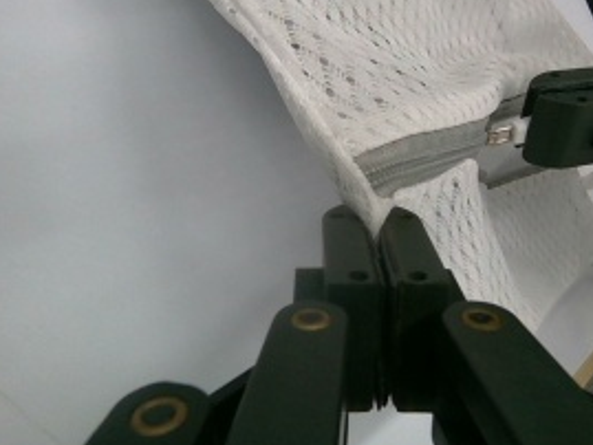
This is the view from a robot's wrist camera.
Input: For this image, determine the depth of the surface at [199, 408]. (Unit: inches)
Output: About 2.3 inches.
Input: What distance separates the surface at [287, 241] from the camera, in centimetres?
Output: About 18.2 centimetres.
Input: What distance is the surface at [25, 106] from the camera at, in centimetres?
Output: About 14.2 centimetres.
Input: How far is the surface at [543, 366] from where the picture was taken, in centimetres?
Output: About 5.9 centimetres.
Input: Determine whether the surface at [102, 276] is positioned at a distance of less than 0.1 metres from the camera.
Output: No.
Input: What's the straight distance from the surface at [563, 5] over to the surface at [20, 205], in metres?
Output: About 0.399 metres.
